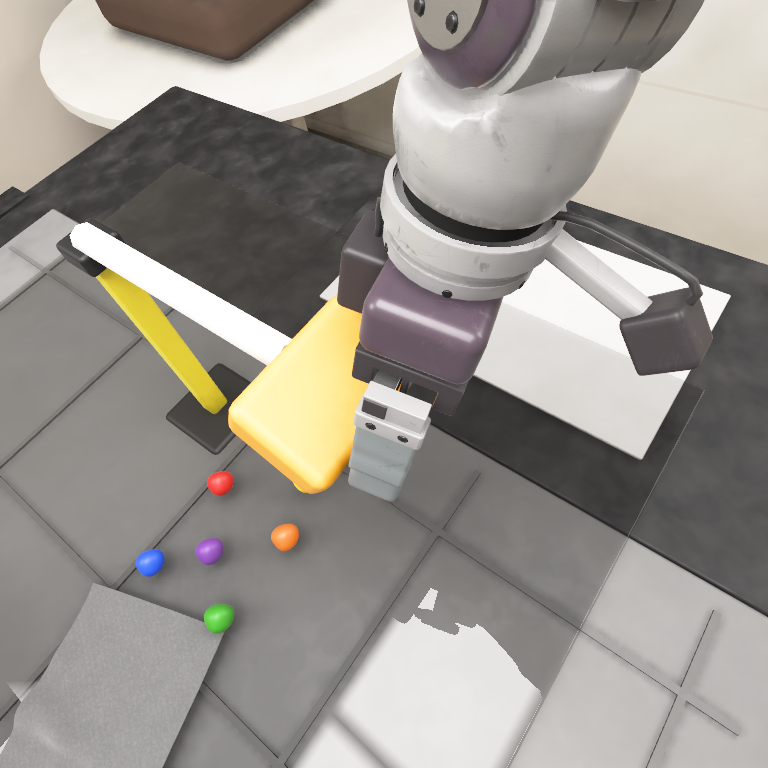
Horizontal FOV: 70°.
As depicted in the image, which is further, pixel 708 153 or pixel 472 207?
pixel 708 153

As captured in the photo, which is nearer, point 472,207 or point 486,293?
point 472,207

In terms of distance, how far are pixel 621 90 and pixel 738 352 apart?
50.5cm

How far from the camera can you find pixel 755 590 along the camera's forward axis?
0.441 metres

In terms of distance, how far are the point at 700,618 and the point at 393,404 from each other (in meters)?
0.371

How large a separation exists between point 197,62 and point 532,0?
4.763 feet

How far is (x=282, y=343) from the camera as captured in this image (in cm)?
31.0

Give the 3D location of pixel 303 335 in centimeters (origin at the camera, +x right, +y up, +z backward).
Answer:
(-4.5, 2.7, -30.8)

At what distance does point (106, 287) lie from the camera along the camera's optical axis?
0.433 meters

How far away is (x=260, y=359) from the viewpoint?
317mm

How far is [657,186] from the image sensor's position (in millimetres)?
1473

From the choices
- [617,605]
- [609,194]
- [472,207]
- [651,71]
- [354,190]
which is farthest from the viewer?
[609,194]

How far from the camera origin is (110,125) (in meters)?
1.251

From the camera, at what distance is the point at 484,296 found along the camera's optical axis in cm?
20.7

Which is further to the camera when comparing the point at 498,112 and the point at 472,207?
the point at 472,207

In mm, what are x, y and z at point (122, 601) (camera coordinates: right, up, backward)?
(-237, -197, -495)

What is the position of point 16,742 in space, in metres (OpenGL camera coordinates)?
(-0.300, -0.292, -0.445)

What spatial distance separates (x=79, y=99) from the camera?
51.06 inches

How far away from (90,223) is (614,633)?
1.694ft

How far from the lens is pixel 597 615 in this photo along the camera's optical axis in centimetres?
44.7

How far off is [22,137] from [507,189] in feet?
6.850

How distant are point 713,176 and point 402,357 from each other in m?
1.494

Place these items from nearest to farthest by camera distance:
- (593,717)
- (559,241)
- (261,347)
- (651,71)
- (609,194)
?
(559,241), (261,347), (593,717), (651,71), (609,194)
